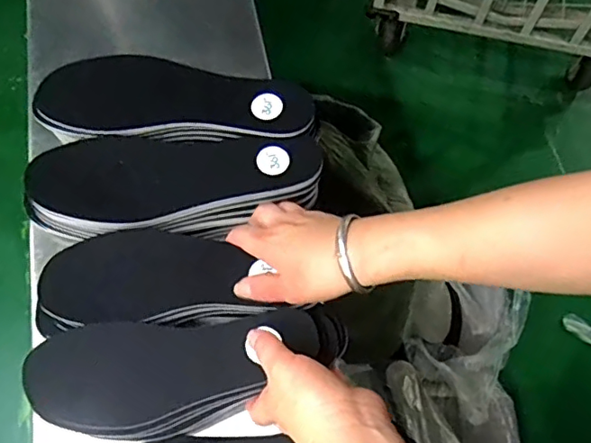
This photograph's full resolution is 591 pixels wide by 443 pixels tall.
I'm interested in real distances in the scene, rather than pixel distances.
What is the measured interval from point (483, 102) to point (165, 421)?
140.7cm

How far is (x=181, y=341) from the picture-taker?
0.418 m

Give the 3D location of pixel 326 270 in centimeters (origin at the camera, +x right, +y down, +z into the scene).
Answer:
(2.1, 3.3, 37.4)

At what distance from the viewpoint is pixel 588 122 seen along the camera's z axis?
5.168ft

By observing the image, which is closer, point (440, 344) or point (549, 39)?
point (440, 344)

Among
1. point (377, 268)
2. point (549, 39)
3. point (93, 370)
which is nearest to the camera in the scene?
point (377, 268)

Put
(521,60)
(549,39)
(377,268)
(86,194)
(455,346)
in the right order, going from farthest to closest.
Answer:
(521,60) → (549,39) → (455,346) → (86,194) → (377,268)

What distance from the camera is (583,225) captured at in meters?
0.316

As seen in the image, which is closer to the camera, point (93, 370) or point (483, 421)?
point (93, 370)

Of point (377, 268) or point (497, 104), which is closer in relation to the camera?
point (377, 268)

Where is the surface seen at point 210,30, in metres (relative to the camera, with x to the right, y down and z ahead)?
(-0.119, -0.268, 0.782)

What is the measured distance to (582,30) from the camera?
1.439m

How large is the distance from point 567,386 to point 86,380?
1118 mm

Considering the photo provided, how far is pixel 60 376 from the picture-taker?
0.402 meters

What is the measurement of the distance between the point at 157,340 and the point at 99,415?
0.064 m

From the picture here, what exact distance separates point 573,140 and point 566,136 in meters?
0.021

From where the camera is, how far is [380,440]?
0.987ft

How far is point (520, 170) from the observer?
152.8 cm

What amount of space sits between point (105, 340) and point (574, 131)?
1.496 meters

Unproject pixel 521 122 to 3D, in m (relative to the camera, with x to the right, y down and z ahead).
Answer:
(0.622, -0.272, 1.539)

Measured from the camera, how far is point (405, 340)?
102.4 centimetres

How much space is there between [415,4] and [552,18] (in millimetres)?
352

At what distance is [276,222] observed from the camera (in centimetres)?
41.7
